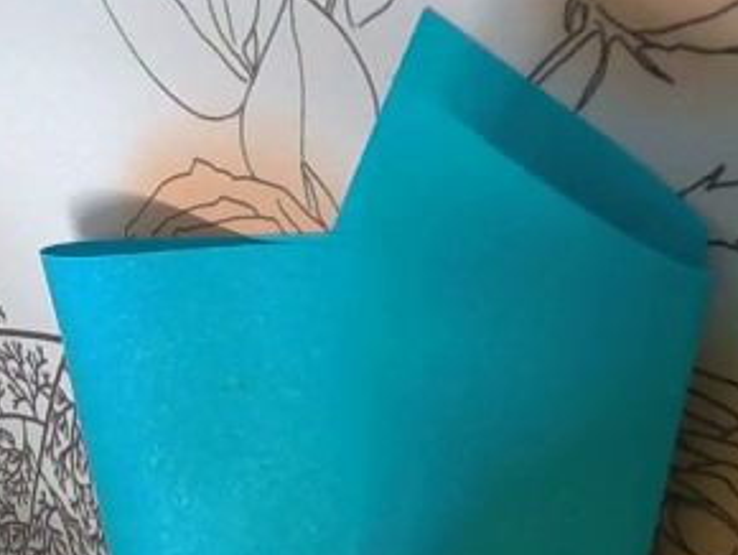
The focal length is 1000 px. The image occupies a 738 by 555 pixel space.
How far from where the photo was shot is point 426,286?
2.83 inches

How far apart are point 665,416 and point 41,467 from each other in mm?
86

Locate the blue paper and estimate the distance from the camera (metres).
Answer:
[393, 467], 0.079 metres

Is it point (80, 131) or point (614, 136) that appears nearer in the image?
point (614, 136)

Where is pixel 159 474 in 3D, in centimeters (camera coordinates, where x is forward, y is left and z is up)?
(9.7, 2.1, -2.0)

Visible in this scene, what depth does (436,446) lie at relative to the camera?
0.247ft

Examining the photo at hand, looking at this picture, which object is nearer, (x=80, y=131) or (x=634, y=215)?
(x=634, y=215)

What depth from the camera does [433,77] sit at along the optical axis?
2.71 inches

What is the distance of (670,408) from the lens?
0.064 meters

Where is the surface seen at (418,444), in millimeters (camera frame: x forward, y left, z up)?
(76, -4, -13)

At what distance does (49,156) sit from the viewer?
10.6cm

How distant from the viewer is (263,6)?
8.1 centimetres

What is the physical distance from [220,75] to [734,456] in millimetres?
52

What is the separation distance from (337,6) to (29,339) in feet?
0.207

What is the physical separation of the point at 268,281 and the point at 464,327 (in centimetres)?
1.9

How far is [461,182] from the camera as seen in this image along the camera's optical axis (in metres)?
0.068

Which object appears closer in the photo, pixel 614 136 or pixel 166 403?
pixel 614 136

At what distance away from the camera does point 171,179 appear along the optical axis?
0.094 metres
